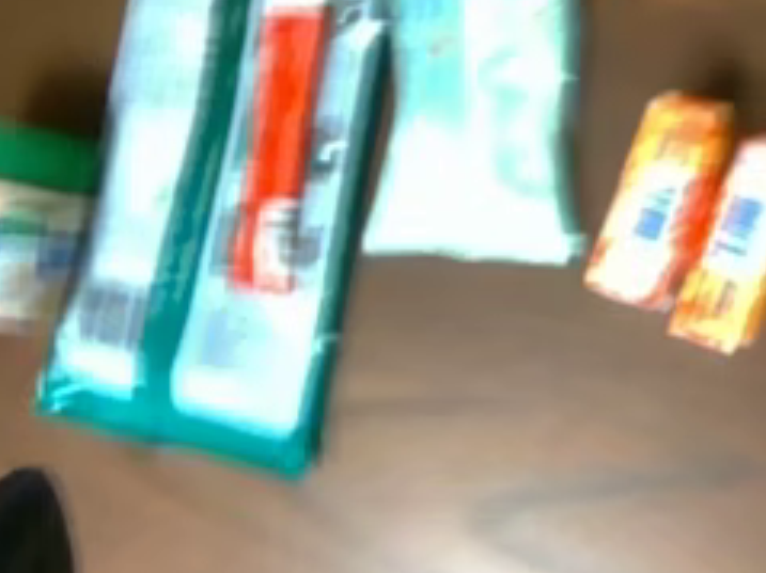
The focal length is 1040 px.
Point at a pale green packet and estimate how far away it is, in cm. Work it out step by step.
Location: (482, 8)
Endpoints: (394, 97), (570, 108)
Size in the image = √((570 − 394)² + (108 − 97)²) = 176 px
True size ≈ 7.1 cm
Distance from the camera = focal length × true size / size in the image = 1040 × 7.1 / 176 = 42.0 cm
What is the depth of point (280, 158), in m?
0.442
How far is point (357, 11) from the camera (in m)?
0.448
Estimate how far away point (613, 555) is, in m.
0.410
